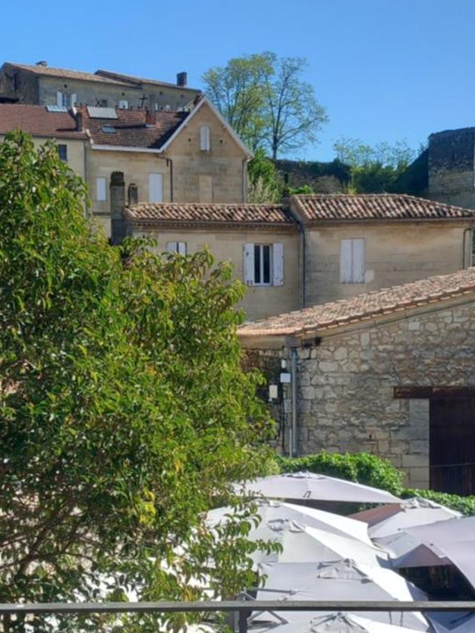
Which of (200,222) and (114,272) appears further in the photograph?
(200,222)

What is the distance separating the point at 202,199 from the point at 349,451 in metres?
27.3

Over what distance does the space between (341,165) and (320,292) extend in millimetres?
25215

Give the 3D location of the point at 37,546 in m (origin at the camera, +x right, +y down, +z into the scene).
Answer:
(-1.25, 1.43, 6.26)

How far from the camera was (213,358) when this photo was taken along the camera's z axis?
8.85 meters

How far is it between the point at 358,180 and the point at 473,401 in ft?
115

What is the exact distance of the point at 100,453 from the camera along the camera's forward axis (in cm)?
575

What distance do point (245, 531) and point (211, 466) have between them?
60 cm

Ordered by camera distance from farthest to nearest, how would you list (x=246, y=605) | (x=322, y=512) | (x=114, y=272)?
(x=322, y=512)
(x=114, y=272)
(x=246, y=605)

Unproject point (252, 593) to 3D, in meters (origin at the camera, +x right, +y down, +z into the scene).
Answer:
(0.16, 2.86, 10.38)

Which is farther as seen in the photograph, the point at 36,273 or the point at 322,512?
the point at 322,512

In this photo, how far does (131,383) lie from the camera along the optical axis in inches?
234

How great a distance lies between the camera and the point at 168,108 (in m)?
71.4

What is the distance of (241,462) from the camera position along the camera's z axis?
837cm

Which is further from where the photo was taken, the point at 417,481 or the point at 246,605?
the point at 417,481

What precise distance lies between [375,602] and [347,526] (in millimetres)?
12134

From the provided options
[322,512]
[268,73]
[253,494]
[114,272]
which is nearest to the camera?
[114,272]

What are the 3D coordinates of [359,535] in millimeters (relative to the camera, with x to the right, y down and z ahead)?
(1679, 3004, 13882)

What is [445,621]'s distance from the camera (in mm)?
10614

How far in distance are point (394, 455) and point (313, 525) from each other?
9.56 meters

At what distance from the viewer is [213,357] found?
8.85m

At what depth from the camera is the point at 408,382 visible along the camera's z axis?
74.8 feet

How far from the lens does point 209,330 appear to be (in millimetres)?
8862
